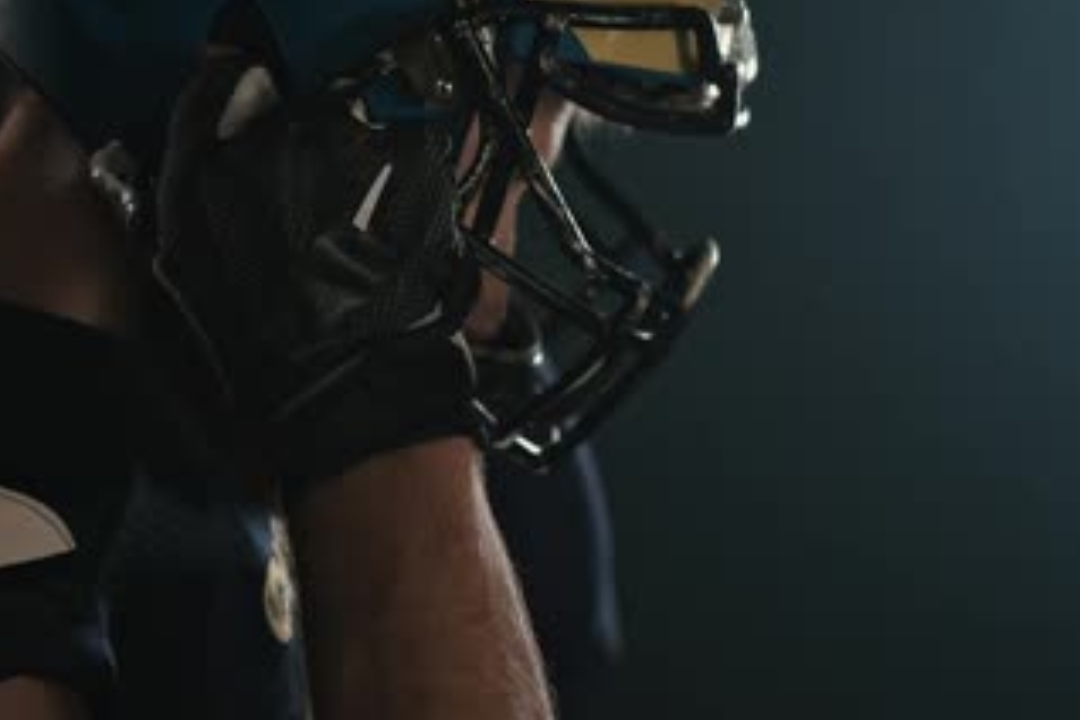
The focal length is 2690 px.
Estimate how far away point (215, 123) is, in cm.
97.9
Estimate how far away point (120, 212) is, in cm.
99.5
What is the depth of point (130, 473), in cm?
88.1
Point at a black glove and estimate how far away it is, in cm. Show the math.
Location: (317, 270)
Opposite edges: (219, 52), (395, 446)
Apparent span = sqrt((395 - 219)^2 + (446 - 52)^2) = 432 px
True span: about 15.3 cm
Distance = focal length * true span / apparent span = 2690 * 15.3 / 432 = 95.3 cm
